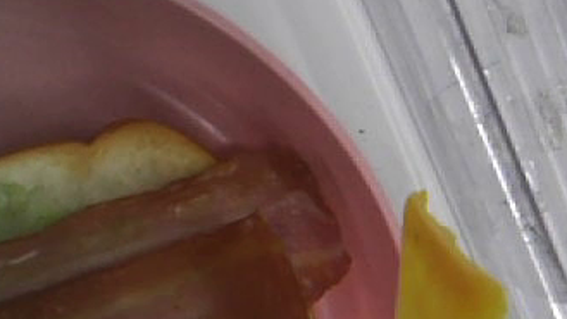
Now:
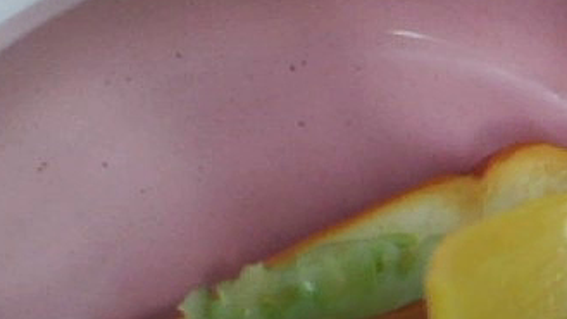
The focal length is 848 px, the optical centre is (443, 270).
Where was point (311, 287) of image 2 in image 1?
out of view
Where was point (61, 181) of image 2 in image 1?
out of view
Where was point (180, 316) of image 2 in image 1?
out of view
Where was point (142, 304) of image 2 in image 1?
out of view
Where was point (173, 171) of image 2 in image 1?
out of view
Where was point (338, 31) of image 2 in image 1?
out of view
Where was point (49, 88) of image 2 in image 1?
out of view
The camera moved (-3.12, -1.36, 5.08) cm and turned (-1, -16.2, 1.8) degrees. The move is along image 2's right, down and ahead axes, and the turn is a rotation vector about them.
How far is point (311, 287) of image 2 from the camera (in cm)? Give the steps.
Match in image 1: out of view, so can't triangulate
Estimated depth ≈ 15.0 cm
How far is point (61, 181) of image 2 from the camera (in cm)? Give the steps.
Match in image 1: out of view, so can't triangulate
Estimated depth ≈ 15.9 cm
